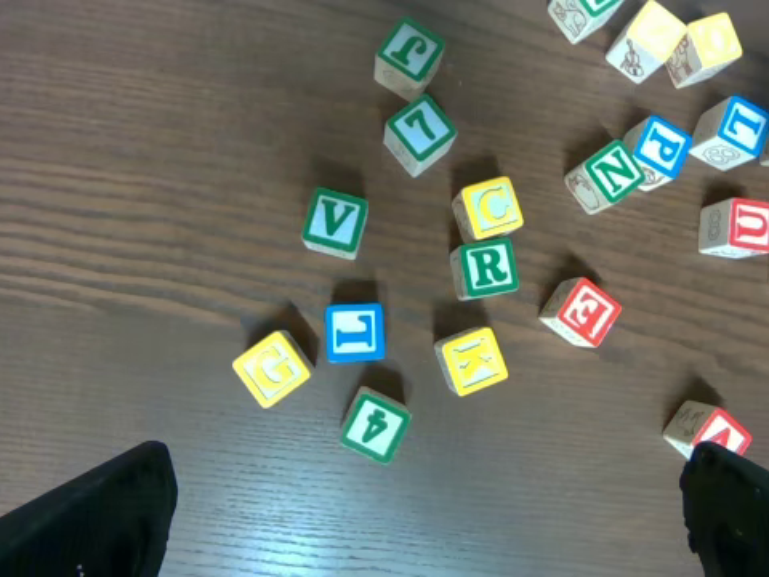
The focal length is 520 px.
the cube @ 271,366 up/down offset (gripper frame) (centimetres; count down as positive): 8.3
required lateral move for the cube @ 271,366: left
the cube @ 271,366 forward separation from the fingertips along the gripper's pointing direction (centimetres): 15.5
